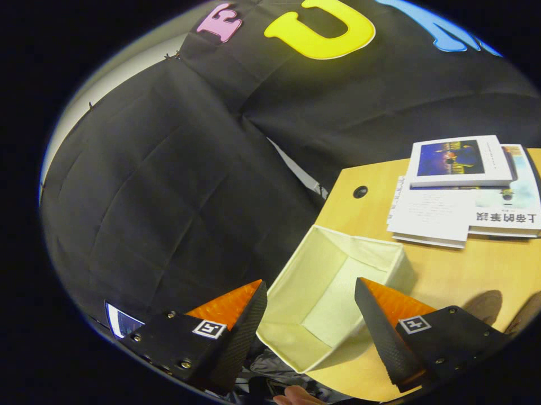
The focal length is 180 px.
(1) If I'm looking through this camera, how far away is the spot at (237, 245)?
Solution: The spot at (237, 245) sits about 84.3 cm away.
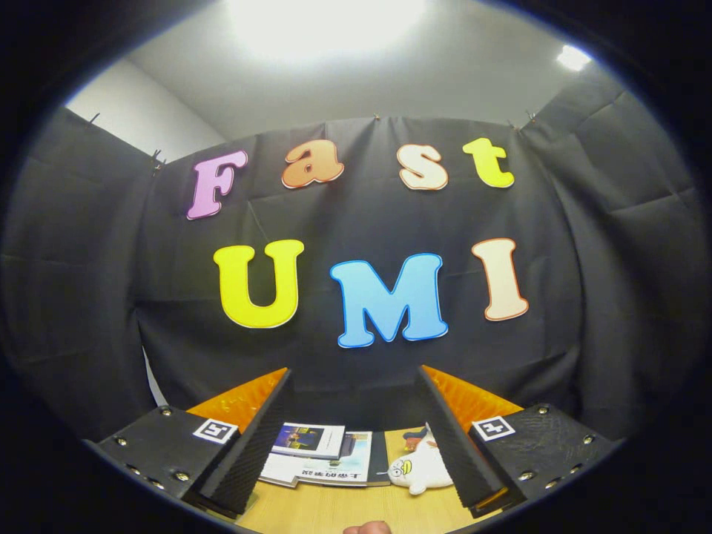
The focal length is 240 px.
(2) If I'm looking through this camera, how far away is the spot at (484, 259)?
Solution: The spot at (484, 259) sits about 72.8 cm away.
